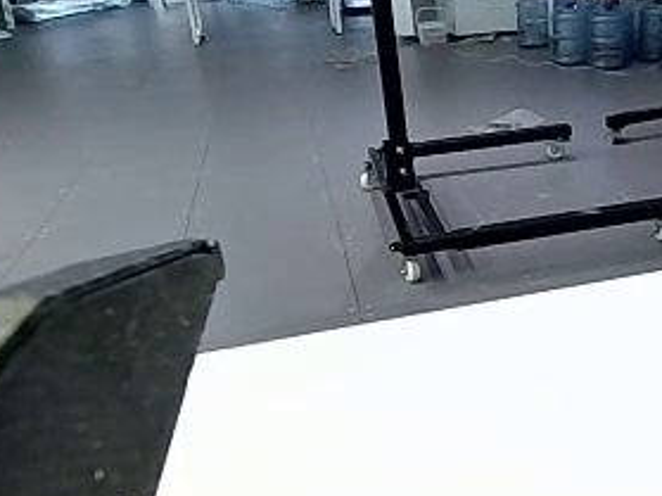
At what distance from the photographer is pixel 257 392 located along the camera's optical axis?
0.384 meters

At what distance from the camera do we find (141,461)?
9.0 cm

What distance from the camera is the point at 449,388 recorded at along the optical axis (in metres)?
0.361

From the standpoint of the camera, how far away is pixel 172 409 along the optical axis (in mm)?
97

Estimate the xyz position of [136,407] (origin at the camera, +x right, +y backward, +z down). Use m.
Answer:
(-0.021, -0.088, 0.018)

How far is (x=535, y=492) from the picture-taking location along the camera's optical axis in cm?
28.9

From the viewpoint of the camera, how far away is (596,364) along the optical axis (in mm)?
356

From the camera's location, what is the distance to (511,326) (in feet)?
1.315

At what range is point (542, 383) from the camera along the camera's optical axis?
1.155 feet

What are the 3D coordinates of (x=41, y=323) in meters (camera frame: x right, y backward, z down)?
(-0.026, -0.074, 0.007)

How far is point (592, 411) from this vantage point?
326 mm

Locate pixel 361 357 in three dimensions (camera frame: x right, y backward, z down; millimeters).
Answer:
(18, -398, 59)

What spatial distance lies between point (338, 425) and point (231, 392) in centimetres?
6.6
